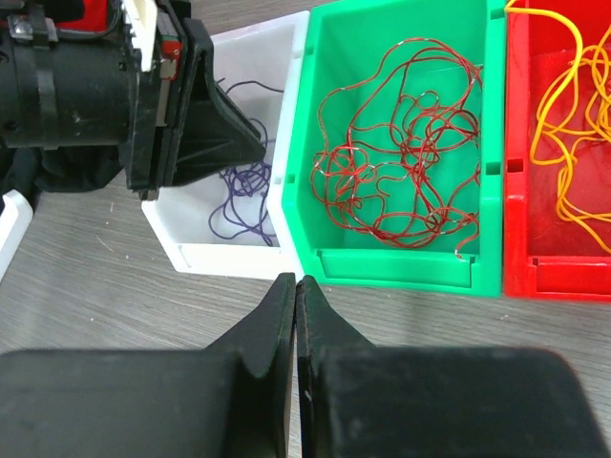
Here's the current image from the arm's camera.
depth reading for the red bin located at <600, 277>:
19.8 centimetres
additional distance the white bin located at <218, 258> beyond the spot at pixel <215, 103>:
8.6 centimetres
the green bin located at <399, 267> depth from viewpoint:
24.7 centimetres
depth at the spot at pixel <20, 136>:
18.7 centimetres
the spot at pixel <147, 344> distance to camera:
37.3 centimetres
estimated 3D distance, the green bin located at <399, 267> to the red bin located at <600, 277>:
9.9 centimetres
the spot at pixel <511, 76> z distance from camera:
20.6 centimetres
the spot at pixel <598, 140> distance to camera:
24.5 centimetres
